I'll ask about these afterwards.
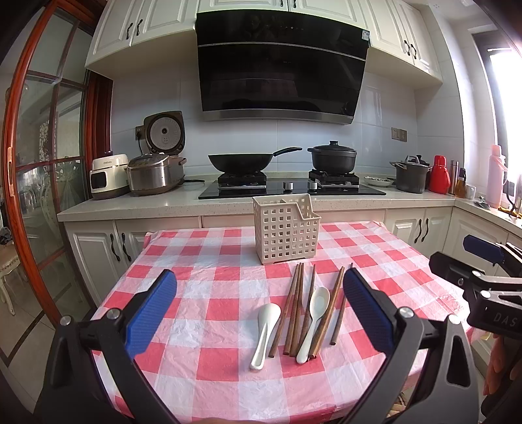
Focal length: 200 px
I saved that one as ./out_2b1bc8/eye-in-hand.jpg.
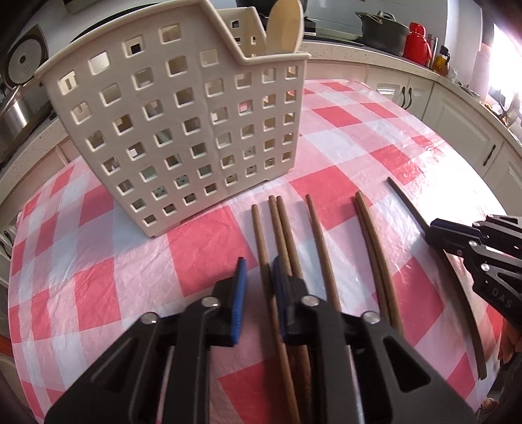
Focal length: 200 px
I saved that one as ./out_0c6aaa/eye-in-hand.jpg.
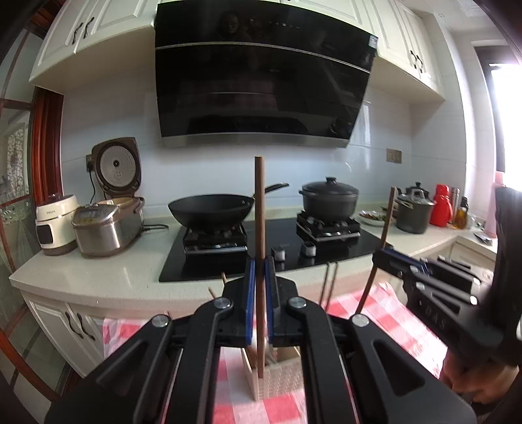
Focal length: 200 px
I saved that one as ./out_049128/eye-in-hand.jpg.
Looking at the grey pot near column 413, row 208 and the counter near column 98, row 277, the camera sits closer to the counter.
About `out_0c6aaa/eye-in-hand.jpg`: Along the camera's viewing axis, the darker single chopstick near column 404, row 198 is 161 millimeters out.
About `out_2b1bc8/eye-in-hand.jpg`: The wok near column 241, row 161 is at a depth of 832 millimeters.
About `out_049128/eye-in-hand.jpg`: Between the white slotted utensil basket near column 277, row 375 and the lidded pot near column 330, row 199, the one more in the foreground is the white slotted utensil basket.
